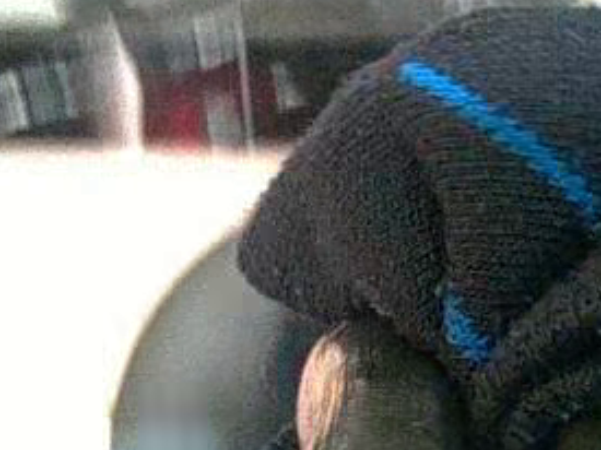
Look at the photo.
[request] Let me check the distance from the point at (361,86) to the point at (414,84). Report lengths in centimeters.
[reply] about 0.6cm
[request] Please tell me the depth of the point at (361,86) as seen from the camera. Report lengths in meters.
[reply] about 0.083m
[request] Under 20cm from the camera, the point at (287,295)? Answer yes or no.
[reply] yes
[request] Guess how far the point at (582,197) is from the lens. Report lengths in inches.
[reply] about 2.7in
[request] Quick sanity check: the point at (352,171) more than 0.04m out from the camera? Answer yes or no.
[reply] yes
